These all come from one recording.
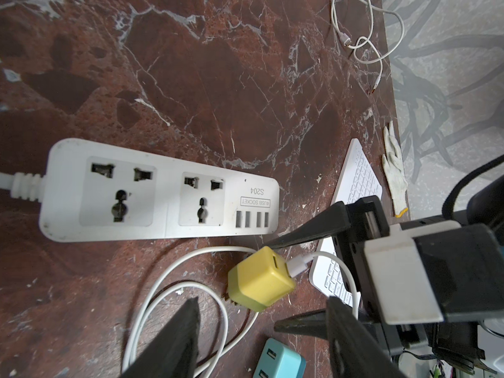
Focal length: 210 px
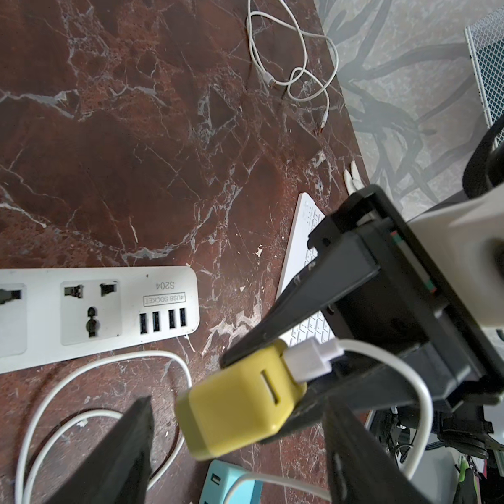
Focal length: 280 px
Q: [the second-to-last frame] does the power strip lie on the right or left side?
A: left
